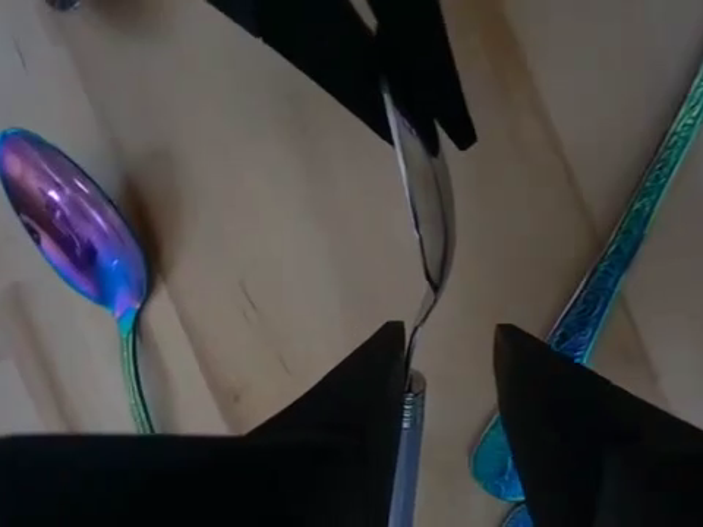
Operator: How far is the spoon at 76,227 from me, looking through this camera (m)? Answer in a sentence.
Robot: Measured from the camera, the spoon at 76,227 is 0.148 m away.
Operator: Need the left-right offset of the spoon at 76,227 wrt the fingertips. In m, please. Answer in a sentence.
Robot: The left/right gap between the gripper fingers and the spoon at 76,227 measures 0.116 m left.
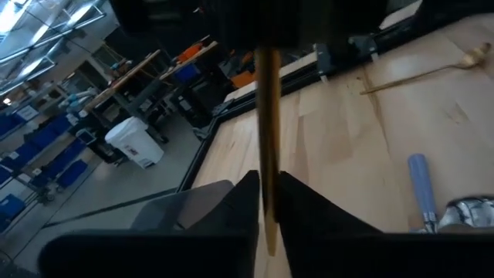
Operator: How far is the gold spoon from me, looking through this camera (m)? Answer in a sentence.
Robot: Measured from the camera, the gold spoon is 0.348 m away.
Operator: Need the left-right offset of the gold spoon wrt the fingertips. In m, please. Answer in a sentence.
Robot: The left/right gap between the gripper fingers and the gold spoon measures 0.309 m right.
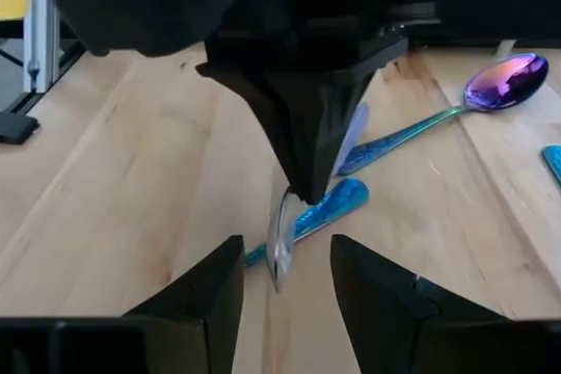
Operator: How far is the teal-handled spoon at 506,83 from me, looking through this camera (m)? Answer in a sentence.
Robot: Measured from the camera, the teal-handled spoon at 506,83 is 0.251 m away.
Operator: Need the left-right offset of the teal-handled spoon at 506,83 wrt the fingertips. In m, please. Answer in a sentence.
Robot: The left/right gap between the gripper fingers and the teal-handled spoon at 506,83 measures 0.174 m right.
